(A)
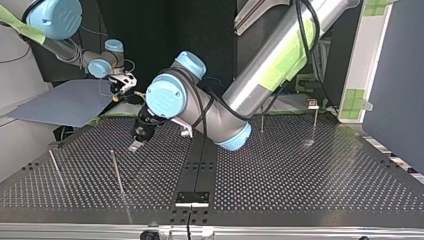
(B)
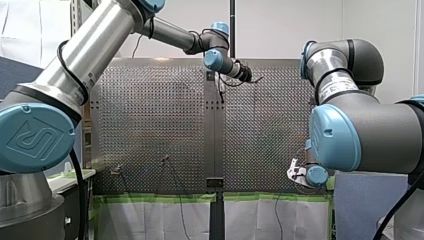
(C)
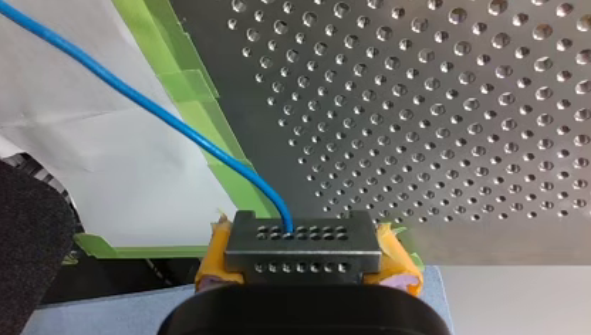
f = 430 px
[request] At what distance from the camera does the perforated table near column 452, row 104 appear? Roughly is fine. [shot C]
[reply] 275 millimeters.
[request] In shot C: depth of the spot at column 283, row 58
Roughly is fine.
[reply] 284 millimeters.
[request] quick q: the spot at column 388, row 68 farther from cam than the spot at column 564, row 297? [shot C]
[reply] No.
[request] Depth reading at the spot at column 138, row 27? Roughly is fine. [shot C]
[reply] 299 millimeters.
